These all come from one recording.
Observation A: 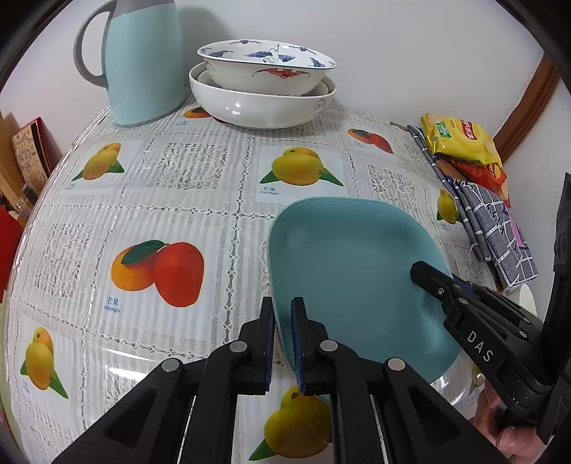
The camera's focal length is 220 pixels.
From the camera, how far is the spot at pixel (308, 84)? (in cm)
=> 20.2 cm
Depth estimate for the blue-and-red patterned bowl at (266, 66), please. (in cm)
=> 15.9 cm
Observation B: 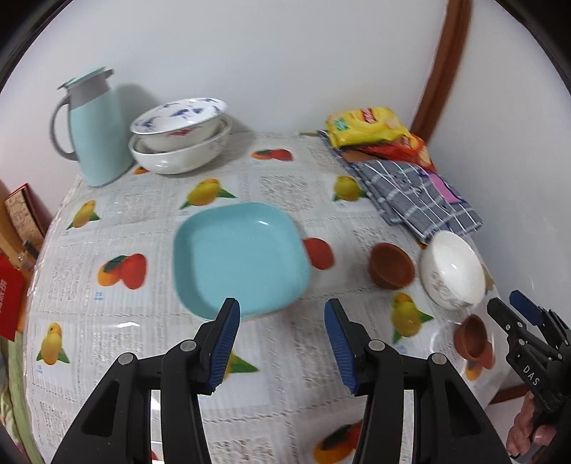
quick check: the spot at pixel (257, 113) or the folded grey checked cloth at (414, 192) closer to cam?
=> The folded grey checked cloth at (414, 192)
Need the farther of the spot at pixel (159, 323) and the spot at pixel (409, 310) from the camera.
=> The spot at pixel (409, 310)
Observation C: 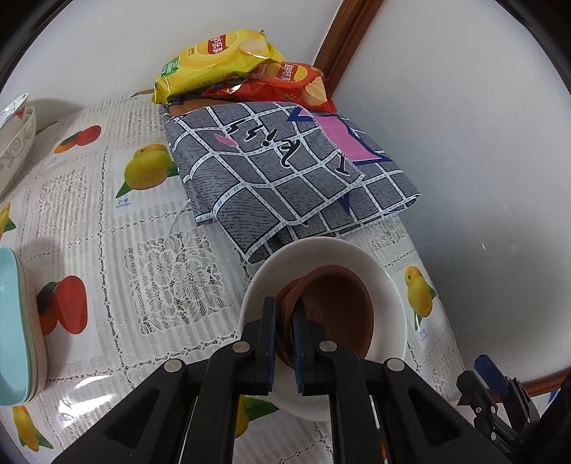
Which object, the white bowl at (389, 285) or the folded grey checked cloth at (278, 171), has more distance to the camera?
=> The folded grey checked cloth
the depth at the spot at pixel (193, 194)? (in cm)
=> 17.1 cm
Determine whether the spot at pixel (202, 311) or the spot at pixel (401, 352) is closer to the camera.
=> The spot at pixel (401, 352)
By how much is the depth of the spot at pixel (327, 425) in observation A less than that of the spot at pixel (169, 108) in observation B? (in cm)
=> 22.7 cm
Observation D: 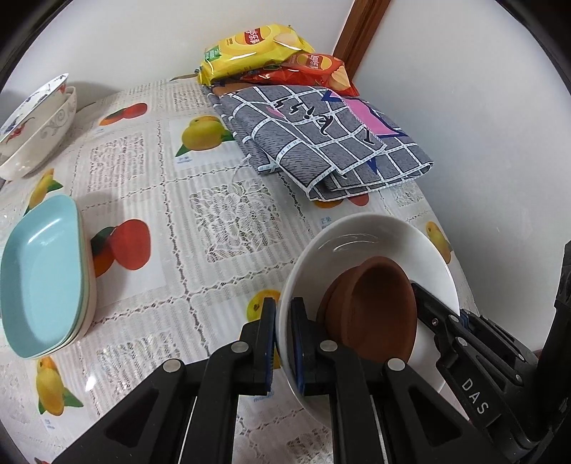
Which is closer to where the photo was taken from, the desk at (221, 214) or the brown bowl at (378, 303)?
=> The brown bowl
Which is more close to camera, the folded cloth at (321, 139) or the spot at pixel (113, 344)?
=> The spot at pixel (113, 344)
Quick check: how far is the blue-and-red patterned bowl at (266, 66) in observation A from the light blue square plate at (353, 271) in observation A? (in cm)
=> 20.9 cm
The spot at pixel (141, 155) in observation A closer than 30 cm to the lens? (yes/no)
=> Yes
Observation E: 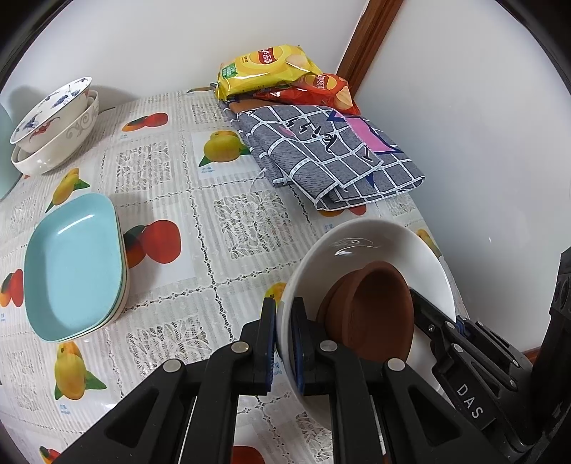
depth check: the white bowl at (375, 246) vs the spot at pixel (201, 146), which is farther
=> The spot at pixel (201, 146)
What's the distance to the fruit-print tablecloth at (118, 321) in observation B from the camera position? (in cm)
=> 19.5 cm
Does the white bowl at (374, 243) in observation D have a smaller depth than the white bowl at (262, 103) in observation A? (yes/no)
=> Yes
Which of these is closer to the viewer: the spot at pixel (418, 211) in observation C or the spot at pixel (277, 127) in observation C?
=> The spot at pixel (277, 127) in observation C
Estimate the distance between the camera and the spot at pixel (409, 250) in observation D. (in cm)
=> 12.9 cm
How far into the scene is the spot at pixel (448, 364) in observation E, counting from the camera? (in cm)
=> 7.2 cm
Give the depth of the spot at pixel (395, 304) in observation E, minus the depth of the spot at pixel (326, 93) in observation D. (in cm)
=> -12.7 cm
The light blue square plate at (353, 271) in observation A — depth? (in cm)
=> 16.2 cm
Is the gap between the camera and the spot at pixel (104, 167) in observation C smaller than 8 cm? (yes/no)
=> No
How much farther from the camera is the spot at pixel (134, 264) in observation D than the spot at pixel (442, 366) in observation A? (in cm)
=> 5.0 cm
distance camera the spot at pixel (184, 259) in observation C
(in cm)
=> 16.8 cm
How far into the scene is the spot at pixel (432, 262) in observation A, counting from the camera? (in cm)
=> 15.1 cm
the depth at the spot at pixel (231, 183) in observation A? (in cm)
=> 20.2 cm
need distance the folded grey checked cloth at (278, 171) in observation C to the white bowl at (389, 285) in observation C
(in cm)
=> 14.3 cm
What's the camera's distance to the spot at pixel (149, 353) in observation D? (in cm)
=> 13.3 cm
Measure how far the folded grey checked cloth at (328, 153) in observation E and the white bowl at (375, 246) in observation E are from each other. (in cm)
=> 20.3 cm
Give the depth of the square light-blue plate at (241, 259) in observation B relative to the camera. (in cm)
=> 25.5 cm
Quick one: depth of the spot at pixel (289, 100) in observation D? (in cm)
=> 23.7 cm
